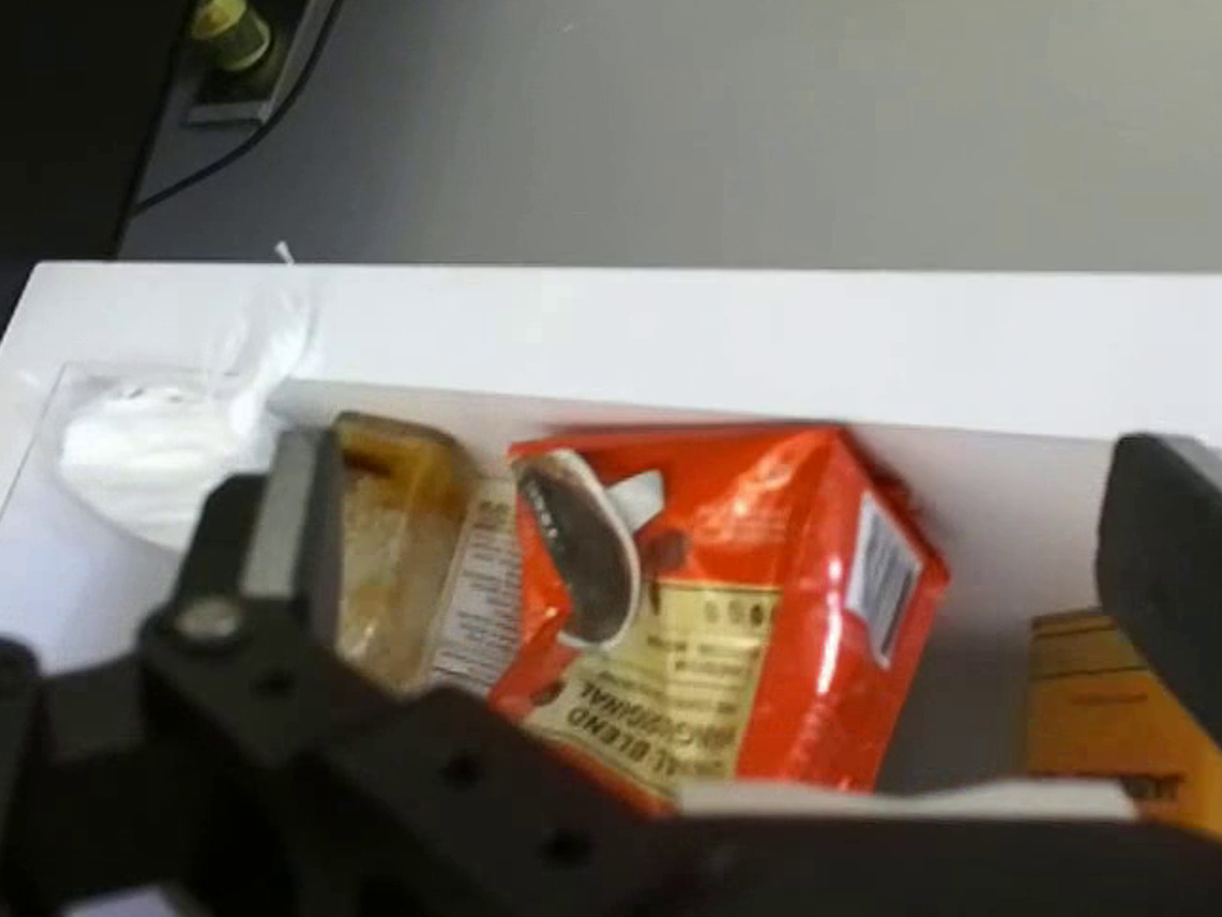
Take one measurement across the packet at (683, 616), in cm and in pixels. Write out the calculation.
Physical size ~ 11.2 cm
Edge pixels: (520, 624), (937, 606)
Apparent size = sqrt((937 - 520)**2 + (624 - 606)**2) = 417 px
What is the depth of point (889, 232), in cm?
57.0
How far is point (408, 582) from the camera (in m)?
0.42
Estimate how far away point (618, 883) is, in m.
0.08
